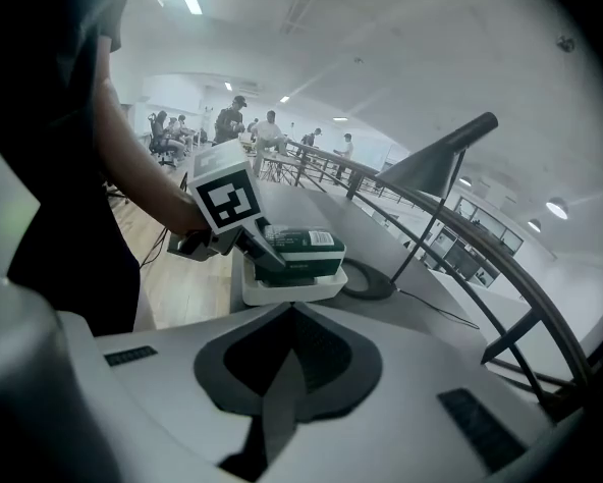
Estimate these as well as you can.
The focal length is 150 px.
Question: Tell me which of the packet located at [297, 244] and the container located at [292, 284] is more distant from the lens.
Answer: The container.

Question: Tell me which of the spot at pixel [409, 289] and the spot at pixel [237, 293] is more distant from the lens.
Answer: The spot at pixel [409, 289].

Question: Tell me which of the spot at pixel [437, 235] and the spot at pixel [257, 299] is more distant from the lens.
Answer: The spot at pixel [437, 235].

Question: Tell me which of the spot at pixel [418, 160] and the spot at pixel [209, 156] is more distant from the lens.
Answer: The spot at pixel [418, 160].

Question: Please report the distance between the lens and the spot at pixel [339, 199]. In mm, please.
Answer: Around 1086 millimeters.

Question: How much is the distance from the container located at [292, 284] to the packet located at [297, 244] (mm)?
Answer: Around 95 millimeters.

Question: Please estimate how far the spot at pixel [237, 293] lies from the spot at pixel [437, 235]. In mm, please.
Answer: Around 7743 millimeters.

